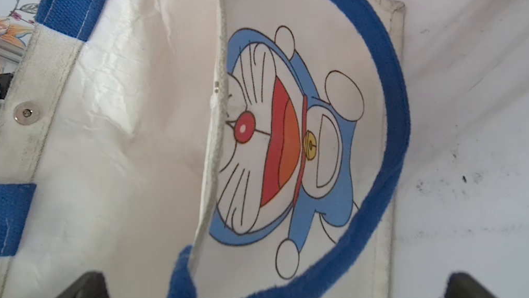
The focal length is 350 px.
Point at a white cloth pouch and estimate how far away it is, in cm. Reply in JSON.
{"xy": [165, 37], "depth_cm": 28.9}
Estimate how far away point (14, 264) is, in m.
0.203
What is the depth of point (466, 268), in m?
0.244
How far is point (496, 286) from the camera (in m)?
0.231
